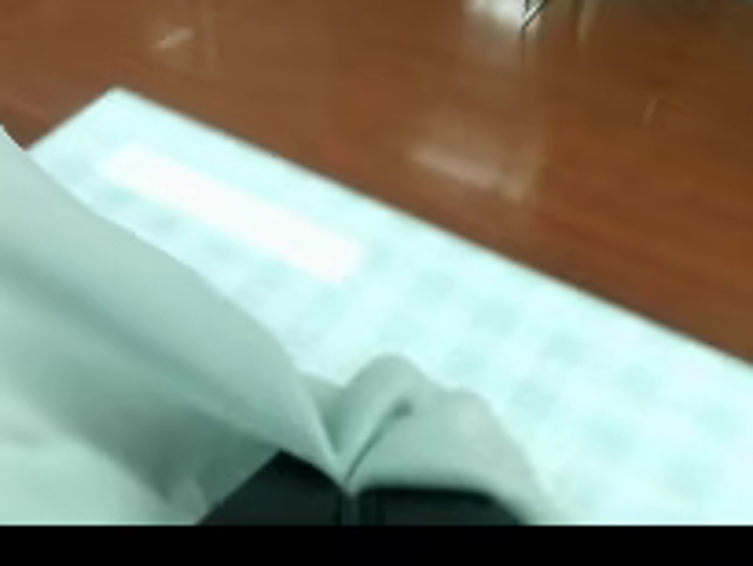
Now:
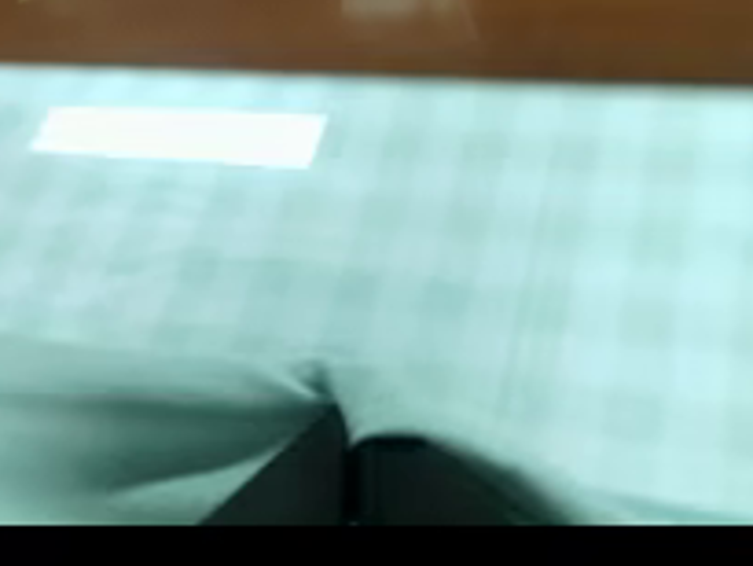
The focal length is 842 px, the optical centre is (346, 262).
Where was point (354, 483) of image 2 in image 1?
on the gripper
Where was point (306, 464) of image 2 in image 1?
on the gripper
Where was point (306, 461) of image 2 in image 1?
on the gripper
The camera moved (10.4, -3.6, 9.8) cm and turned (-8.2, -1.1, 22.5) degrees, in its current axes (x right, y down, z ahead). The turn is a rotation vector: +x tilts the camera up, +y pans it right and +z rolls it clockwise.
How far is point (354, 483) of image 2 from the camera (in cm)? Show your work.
Match in image 1: it moves with the camera, so can't triangulate
Depth ≈ 18.8 cm
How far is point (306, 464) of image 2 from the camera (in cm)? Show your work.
Match in image 1: it moves with the camera, so can't triangulate
Depth ≈ 15.6 cm
